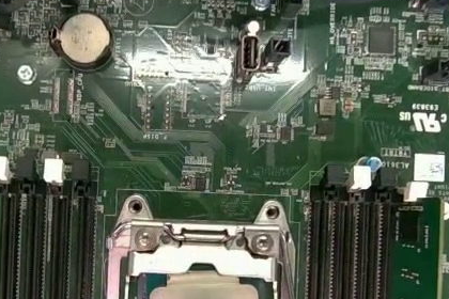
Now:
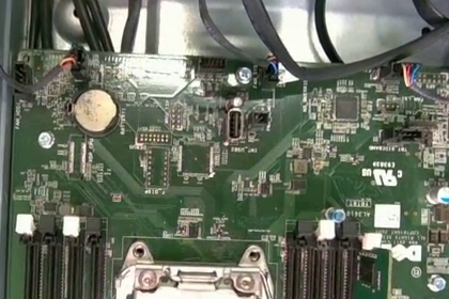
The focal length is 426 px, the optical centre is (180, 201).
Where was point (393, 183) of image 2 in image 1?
[437, 129]
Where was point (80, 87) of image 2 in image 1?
[68, 12]
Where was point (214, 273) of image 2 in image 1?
[225, 232]
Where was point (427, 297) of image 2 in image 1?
out of view
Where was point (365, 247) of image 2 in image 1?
[407, 198]
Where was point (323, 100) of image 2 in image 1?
[353, 31]
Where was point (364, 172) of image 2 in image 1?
[401, 116]
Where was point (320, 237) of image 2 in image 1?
[353, 187]
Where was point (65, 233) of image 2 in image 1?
[47, 179]
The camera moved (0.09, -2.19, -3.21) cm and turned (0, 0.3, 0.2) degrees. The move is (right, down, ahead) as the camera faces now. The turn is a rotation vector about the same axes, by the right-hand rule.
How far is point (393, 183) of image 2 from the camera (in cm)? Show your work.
In image 1: (437, 129)
Lens distortion: small
Without the rotation = (437, 129) rotated by (0, -0.3, -0.2) degrees = (434, 128)
Disparity in y = 128 − 183 = -55 px
Pixels from centre = 128 − 201 = -73 px
Depth = (focal length × move down − pixels from centre × move ahead) / disparity = (426 × (-2.19) − (-73) × (-3.21)) / (-55) = (-932.94 − 234.33) / (-55) = -1167.27 / (-55) = 21.2 cm
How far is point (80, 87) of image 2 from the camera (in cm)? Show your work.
In image 1: (68, 12)
Lens distortion: small
Without the rotation = (68, 12) rotated by (0, -0.3, -0.2) degrees = (65, 12)
Disparity in y = 12 − 87 = -75 px
Pixels from centre = 12 − 201 = -189 px
Depth = (focal length × move down − pixels from centre × move ahead) / disparity = (426 × (-2.19) − (-189) × (-3.21)) / (-75) = (-932.94 − 606.69) / (-75) = -1539.63 / (-75) = 20.5 cm
